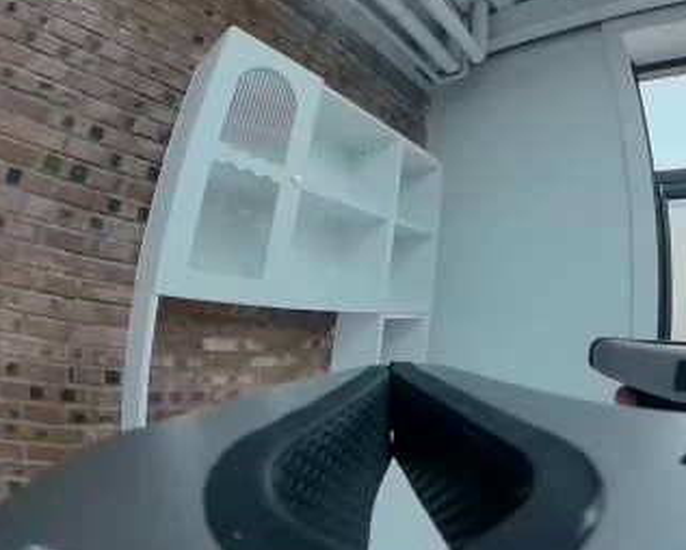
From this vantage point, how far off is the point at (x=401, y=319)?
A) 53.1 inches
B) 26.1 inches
A
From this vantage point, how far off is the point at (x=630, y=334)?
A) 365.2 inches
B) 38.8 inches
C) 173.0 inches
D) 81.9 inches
B
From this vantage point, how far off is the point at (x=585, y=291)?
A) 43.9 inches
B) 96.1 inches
A
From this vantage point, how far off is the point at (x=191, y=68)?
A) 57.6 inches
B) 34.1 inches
B
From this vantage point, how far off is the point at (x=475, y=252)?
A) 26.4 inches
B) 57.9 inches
B
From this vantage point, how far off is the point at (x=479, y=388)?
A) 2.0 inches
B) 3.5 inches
B
